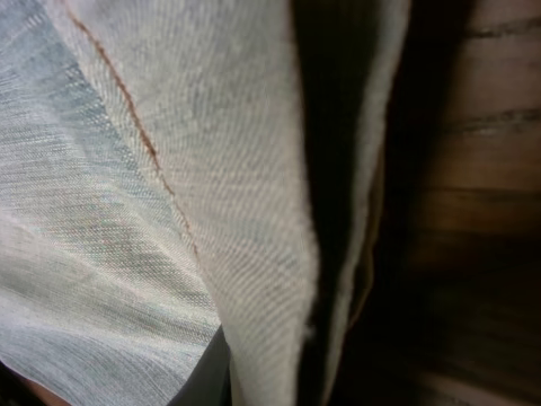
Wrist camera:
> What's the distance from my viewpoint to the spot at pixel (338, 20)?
6.1 cm
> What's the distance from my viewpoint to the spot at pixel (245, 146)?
7.7 cm
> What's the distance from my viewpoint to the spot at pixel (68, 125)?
11.7 cm
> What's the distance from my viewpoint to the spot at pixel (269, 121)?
7.2 cm
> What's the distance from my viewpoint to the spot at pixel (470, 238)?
6.6 cm
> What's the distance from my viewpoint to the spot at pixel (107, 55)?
9.2 cm
